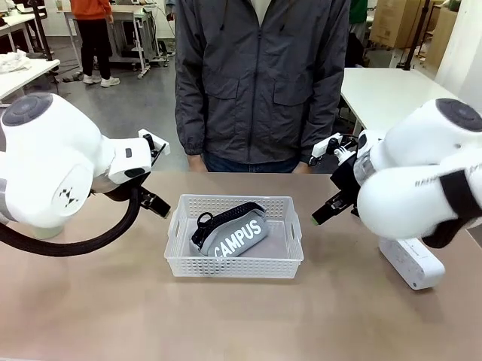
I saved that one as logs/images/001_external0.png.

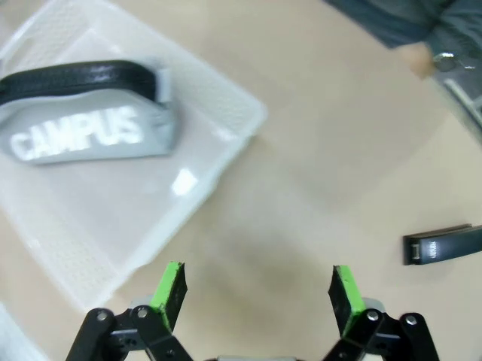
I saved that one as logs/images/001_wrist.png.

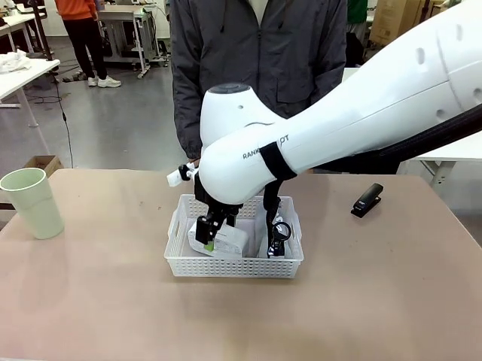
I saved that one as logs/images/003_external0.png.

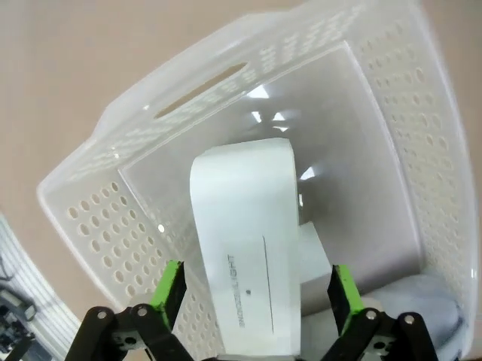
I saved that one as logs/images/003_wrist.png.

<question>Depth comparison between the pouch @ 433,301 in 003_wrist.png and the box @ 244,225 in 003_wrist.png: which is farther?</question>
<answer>Farther: the pouch</answer>
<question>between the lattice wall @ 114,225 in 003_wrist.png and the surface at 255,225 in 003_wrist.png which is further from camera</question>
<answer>The lattice wall @ 114,225 in 003_wrist.png is the farther one.</answer>
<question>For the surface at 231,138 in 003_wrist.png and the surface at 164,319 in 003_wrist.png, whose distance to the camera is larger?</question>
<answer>Looks like the surface at 231,138 in 003_wrist.png.</answer>
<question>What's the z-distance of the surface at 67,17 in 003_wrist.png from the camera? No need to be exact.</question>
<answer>Around 0.16 metres.</answer>
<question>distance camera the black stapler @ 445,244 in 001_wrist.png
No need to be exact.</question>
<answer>Estimated at 0.22 metres.</answer>
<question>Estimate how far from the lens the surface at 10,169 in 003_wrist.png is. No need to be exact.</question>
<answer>Around 0.21 metres.</answer>
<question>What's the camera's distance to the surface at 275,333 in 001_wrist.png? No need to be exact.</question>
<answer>Depth: 0.24 metres.</answer>
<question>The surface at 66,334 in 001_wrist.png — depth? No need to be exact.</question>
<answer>It's 0.24 metres away.</answer>
